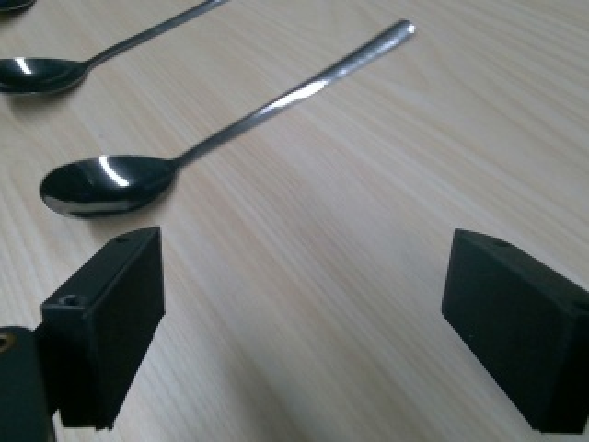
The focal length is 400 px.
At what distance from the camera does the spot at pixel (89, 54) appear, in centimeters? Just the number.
20.6

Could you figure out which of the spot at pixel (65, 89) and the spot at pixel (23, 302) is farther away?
spot at pixel (65, 89)

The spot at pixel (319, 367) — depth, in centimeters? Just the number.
12.8

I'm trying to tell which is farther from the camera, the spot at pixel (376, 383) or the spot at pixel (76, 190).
spot at pixel (76, 190)

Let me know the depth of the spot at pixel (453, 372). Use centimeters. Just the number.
12.6

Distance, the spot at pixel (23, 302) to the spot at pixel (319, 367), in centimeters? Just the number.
11.0

